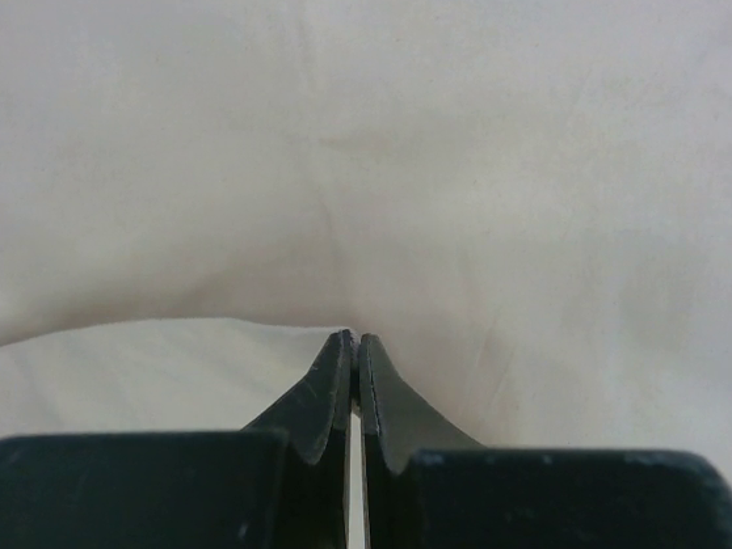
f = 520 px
Input: Along the viewing direction, how far away is pixel (284, 119)? Roughly is fine. Say it as you would aloud.
Output: Two hundred forty-two millimetres.
Input: Is pixel (688, 64) nearer the camera than pixel (127, 243) is? Answer yes or no.
Output: Yes.
Input: Please give distance of pixel (508, 66) from pixel (496, 249). Roughly is fine. Say it as you would aloud.
Output: Eighty millimetres.
Input: Is pixel (310, 186) more distant from the camera than 100 millimetres? Answer yes or no.
Output: Yes.
Input: Compute the depth of pixel (508, 66) in camera coordinates. Roughly is fine. Say it as you would aloud.
Output: Two hundred twenty-two millimetres.
Input: Find the depth of pixel (496, 249). Roughly is fine. Say it as you would aloud.
Output: Two hundred forty millimetres.
Input: Judging from the image, how far is pixel (310, 186) from pixel (478, 80)? Roughly is fine. Say it as you would aloud.
Output: Eighty-nine millimetres.
